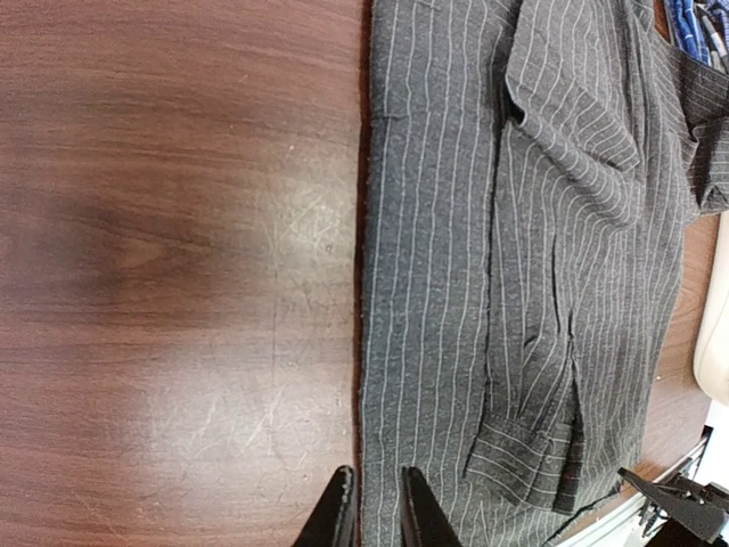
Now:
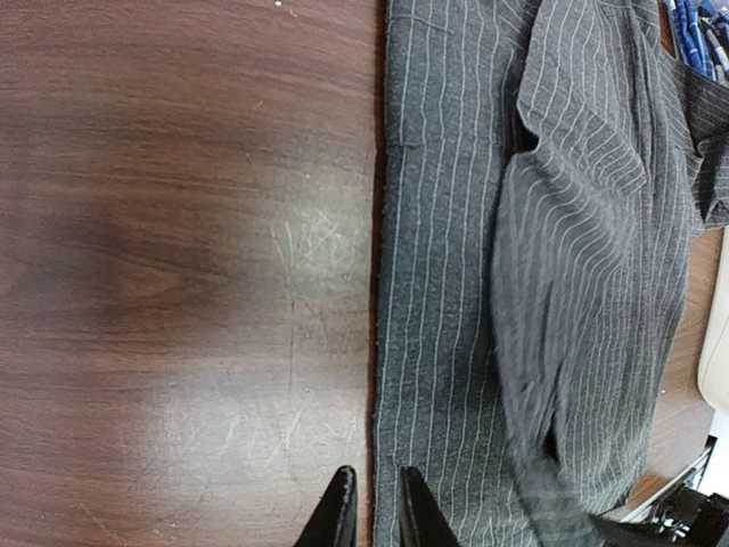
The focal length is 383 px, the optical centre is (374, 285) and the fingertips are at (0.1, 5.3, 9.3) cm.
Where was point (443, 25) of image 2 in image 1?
[430, 1]
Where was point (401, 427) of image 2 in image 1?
[388, 404]
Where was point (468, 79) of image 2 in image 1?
[455, 54]
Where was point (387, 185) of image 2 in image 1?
[371, 156]
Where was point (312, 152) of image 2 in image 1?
[296, 124]
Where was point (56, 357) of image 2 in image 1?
[40, 330]
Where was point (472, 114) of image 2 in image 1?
[458, 88]
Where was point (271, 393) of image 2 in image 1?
[254, 367]
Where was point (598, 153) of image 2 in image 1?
[589, 130]
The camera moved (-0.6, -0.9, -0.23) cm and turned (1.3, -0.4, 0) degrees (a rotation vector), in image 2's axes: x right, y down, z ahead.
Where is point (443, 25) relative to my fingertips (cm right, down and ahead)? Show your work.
Match in image 1: (430, 1)
Lens distortion: too large to triangulate
Estimated depth ≈ 17.4 cm
Right of the camera ≈ 3.8 cm
Down from the camera ≈ -14.1 cm
Offset = (right, down, depth) - fingertips = (3.8, -14.1, 17.4) - (0.1, 5.3, 9.3) = (3.7, -19.4, 8.1) cm
Between the fingers? no
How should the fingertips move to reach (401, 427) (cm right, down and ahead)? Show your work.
Match in image 1: (388, 404)
Lens distortion: too large to triangulate
Estimated depth ≈ 19.2 cm
Right of the camera ≈ 1.4 cm
Down from the camera ≈ 7.5 cm
Offset = (right, down, depth) - fingertips = (1.4, 7.5, 19.2) - (0.1, 5.3, 9.3) = (1.3, 2.2, 9.9) cm
Between the fingers? no
